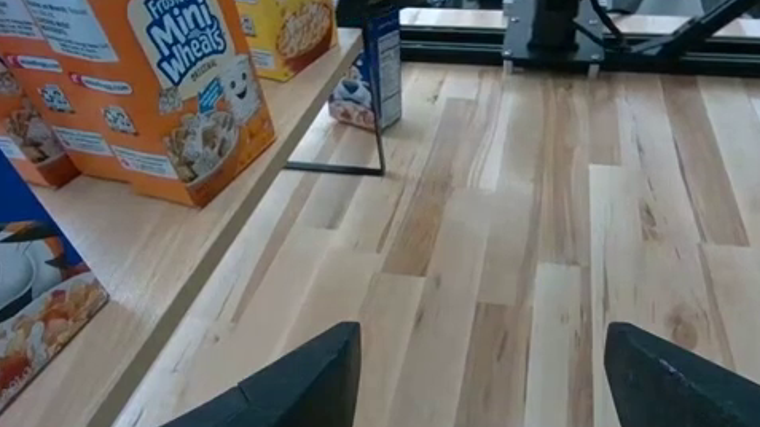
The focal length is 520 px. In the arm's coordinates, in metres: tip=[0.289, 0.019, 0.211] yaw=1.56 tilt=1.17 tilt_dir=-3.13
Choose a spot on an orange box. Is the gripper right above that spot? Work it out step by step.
Orange box: at (141, 27)
Spot straight below the gripper: below the picture
Offset right in the picture: about -0.133 m
Offset up in the picture: about 0.149 m
Picture right, in the arm's axes = (cos(yaw), sin(yaw)) = (cos(1.56), sin(1.56)) = (0.011, 1.000)
Picture up, in the arm's axes = (-sin(yaw), cos(yaw)) = (-1.000, 0.011)
Move = offset right * picture right + offset up * picture up = -0.133 * (0.011, 1.000) + 0.149 * (-1.000, 0.011) = (-0.150, -0.131) m
Goal = tip + move = (0.289, 0.019) + (-0.150, -0.131) = (0.139, -0.112) m
Distance to move = sqrt((-0.150)^2 + (-0.131)^2) = 0.199 m
Lined up (within 0.02 m)? 0.199 >= 0.02, so no
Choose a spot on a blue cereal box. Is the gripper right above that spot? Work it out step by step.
Blue cereal box: at (16, 292)
Spot straight below the gripper: below the picture
Offset right in the picture: about -0.167 m
Offset up in the picture: about 0.058 m
Picture right, in the arm's axes = (cos(yaw), sin(yaw)) = (cos(1.56), sin(1.56)) = (0.011, 1.000)
Picture up, in the arm's axes = (-sin(yaw), cos(yaw)) = (-1.000, 0.011)
Move = offset right * picture right + offset up * picture up = -0.167 * (0.011, 1.000) + 0.058 * (-1.000, 0.011) = (-0.060, -0.166) m
Goal = tip + move = (0.289, 0.019) + (-0.060, -0.166) = (0.229, -0.147) m
Distance to move = sqrt((-0.060)^2 + (-0.166)^2) = 0.177 m
Lined up (within 0.02 m)? 0.177 >= 0.02, so no
